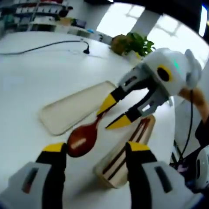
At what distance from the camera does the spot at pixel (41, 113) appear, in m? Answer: 0.124m from the camera.
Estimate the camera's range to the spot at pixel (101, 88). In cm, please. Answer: It's about 25.8cm away.
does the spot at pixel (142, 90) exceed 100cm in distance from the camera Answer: No.
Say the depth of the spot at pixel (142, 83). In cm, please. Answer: Estimated at 15.8cm.
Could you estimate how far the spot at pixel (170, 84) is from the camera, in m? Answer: It's about 0.101m away.
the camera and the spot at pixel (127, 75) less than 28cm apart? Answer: Yes.
